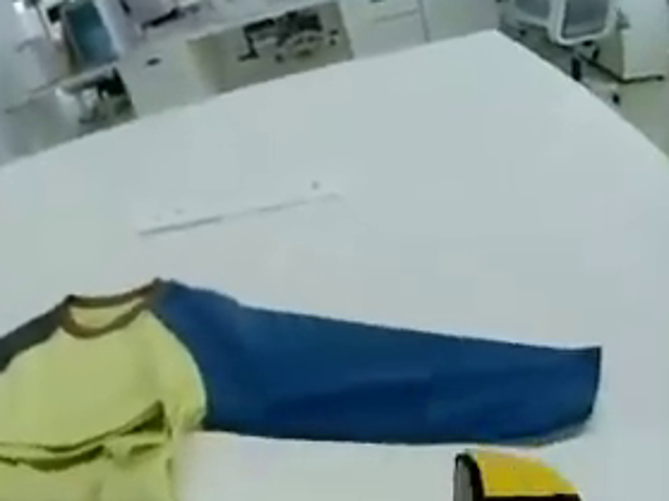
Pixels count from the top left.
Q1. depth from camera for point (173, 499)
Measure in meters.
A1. 0.320

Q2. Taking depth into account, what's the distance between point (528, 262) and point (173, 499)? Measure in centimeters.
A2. 36.7

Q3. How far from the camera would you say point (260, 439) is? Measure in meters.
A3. 0.366

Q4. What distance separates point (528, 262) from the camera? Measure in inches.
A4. 18.3

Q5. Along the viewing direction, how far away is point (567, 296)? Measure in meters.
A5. 0.418

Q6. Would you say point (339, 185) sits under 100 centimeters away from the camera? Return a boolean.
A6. True

